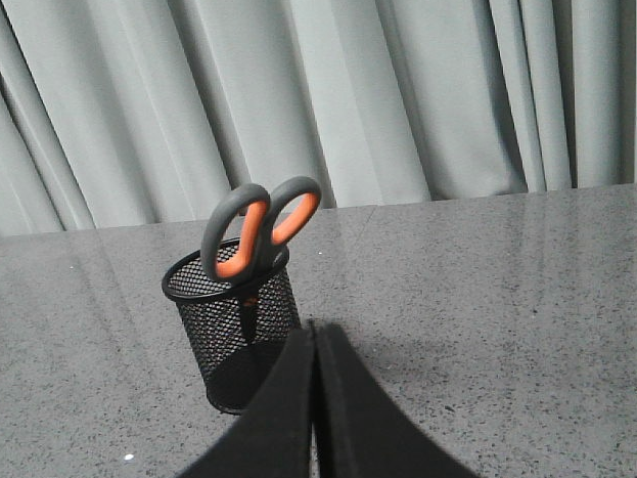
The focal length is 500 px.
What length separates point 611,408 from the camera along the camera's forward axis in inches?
11.34

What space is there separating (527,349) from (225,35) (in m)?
0.51

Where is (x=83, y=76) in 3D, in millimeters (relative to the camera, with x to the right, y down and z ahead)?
(-344, -238, 733)

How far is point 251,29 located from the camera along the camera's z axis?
2.069ft

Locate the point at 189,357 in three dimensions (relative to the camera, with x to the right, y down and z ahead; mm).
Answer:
(-109, 100, 428)

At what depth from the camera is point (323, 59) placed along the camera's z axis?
613 mm

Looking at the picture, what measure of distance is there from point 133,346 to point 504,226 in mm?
387

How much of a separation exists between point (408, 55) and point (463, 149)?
137 mm

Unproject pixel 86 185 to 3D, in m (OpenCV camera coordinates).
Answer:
(-0.373, -0.086, 0.808)

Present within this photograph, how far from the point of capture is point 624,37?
0.54 meters

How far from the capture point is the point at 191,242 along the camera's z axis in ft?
2.25

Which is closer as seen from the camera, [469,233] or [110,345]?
[110,345]

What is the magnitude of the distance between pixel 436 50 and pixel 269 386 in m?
0.59

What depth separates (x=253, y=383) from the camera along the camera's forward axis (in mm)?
338

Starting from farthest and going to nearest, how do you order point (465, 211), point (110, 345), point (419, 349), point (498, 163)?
point (498, 163) → point (465, 211) → point (110, 345) → point (419, 349)

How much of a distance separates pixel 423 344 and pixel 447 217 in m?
0.24

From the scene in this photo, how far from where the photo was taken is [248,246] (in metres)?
0.29

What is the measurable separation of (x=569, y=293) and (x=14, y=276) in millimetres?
701

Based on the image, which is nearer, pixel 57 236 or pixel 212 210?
pixel 212 210

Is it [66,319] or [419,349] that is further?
[66,319]

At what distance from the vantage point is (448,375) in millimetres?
342

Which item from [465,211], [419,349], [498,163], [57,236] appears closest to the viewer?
[419,349]

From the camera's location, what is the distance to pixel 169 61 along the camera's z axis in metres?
0.68
